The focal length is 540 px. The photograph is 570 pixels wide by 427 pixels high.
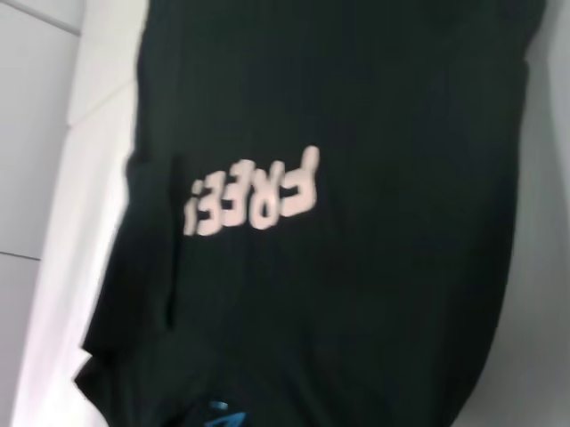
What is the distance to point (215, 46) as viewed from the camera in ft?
1.667

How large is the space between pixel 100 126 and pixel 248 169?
1.286 ft

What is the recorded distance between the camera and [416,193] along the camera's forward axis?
0.943 feet

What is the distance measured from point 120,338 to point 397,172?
1.100ft

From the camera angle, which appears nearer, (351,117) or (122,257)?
(351,117)

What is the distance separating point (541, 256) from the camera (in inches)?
9.09

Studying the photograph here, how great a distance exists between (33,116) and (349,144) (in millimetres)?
736

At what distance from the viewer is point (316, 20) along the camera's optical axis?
39.4 cm

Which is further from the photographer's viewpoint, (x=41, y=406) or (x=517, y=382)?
(x=41, y=406)

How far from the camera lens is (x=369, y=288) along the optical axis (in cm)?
29.8

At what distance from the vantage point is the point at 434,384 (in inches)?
9.97

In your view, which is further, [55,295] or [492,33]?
[55,295]

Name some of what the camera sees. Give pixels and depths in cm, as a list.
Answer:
- shirt (356, 106): 34.0 cm

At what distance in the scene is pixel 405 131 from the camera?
11.93 inches

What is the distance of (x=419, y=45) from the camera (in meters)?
0.310

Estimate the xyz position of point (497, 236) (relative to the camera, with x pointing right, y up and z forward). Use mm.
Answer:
(94, -10, 246)

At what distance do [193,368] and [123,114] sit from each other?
380mm

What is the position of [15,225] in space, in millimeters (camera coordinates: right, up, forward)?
(-457, -17, 907)
